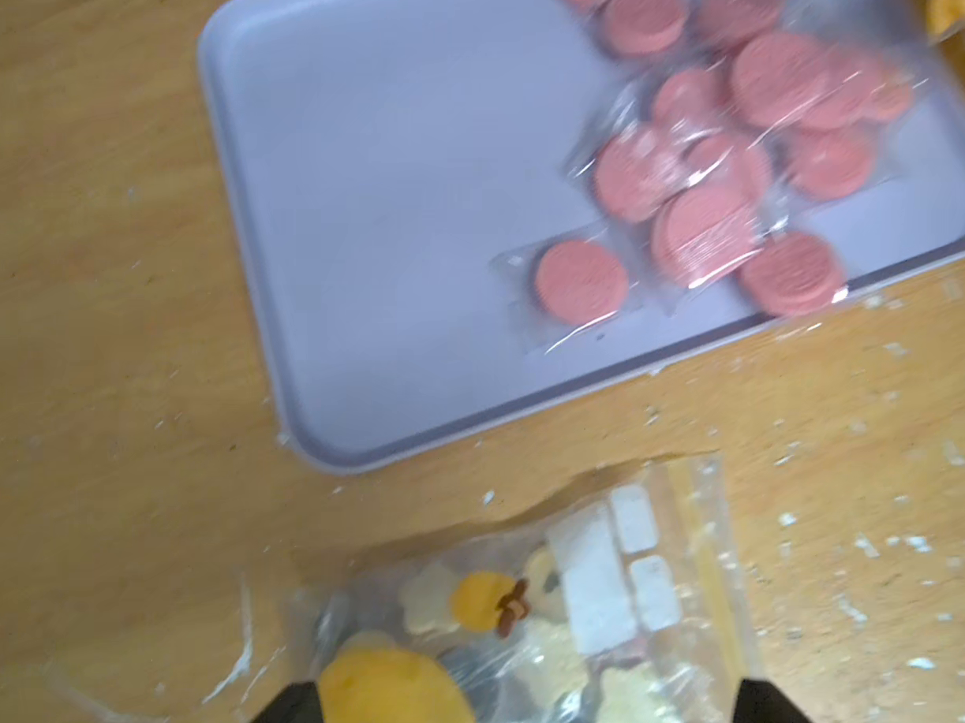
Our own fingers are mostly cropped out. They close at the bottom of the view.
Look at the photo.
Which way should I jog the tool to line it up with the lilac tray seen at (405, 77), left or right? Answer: left
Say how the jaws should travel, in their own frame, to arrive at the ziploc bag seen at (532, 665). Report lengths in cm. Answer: right: 0.6, down: 8.7 and forward: 7.9
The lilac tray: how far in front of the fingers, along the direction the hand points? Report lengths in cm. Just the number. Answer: 28.1
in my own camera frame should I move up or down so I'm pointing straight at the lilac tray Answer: up
